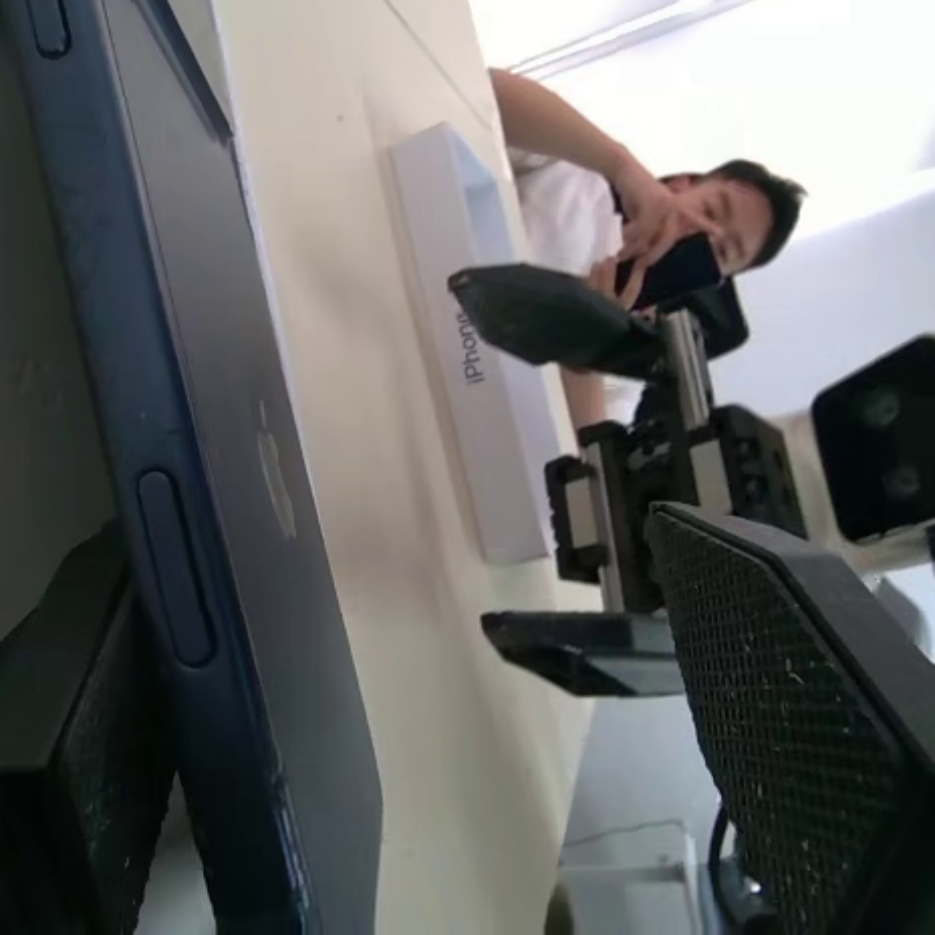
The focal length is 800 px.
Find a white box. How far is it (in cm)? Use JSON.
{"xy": [454, 214], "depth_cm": 34.6}
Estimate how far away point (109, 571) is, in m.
0.077
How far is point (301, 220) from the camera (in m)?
0.262
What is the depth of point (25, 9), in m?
0.076
